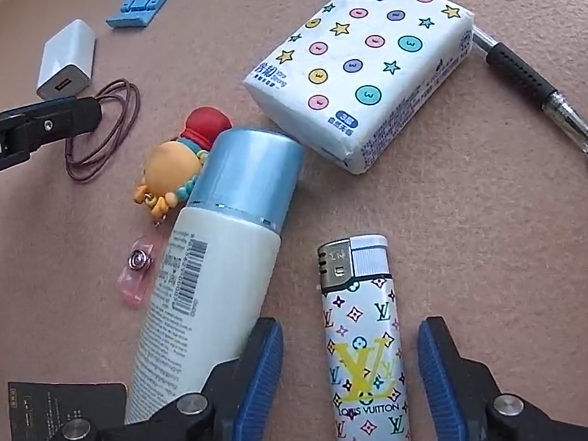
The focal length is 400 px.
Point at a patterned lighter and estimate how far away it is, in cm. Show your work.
Location: (363, 338)
Opposite edges: (329, 366), (402, 358)
Apparent size = √((402 − 329)² + (366 − 358)²) = 73 px
Real size ≈ 2.3 cm
Depth = focal length × real size ÷ apparent size = 400 × 2.3 ÷ 73 = 12.6 cm
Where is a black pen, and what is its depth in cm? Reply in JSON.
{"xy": [540, 92], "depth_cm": 13.3}
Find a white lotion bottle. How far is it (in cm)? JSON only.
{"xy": [218, 260], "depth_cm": 11.3}
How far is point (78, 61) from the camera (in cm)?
18.2
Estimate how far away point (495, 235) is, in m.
0.131
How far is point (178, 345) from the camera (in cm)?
10.5
